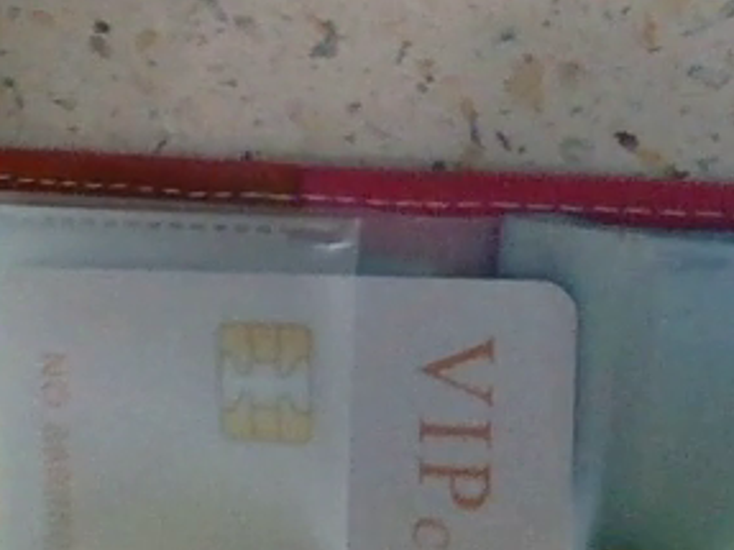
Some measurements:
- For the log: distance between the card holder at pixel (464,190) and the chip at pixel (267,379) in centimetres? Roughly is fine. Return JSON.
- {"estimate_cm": 3}
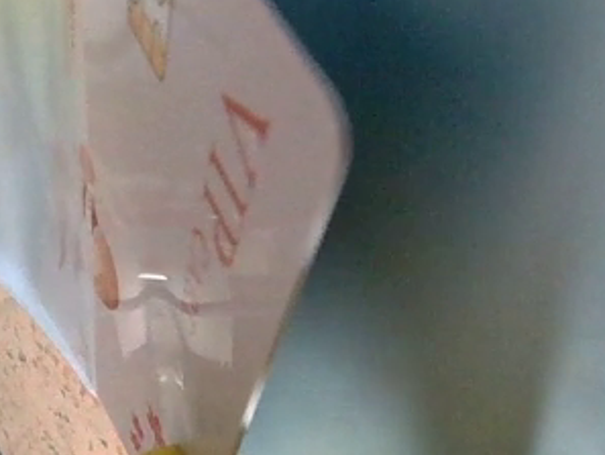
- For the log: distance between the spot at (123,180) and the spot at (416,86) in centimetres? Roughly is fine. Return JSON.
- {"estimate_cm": 3}
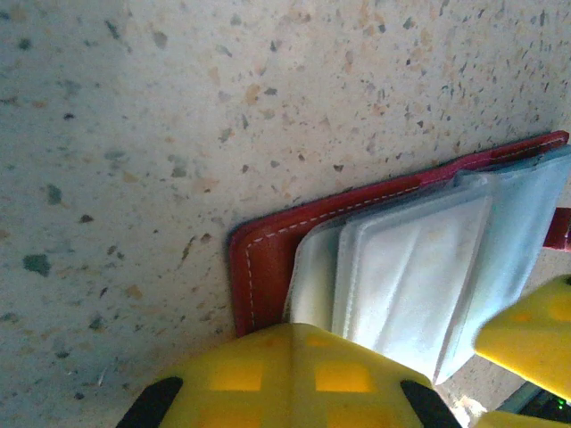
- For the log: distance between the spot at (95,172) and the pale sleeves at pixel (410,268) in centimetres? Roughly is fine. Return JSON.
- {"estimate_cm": 8}
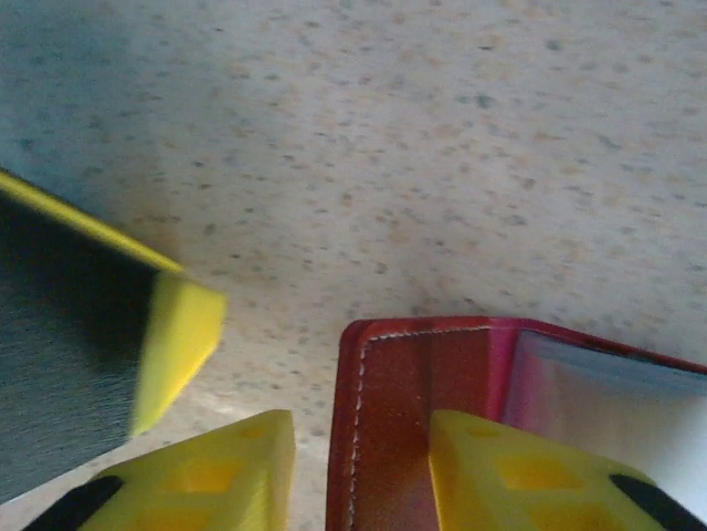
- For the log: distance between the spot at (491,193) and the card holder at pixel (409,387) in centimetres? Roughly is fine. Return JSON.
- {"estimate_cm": 7}
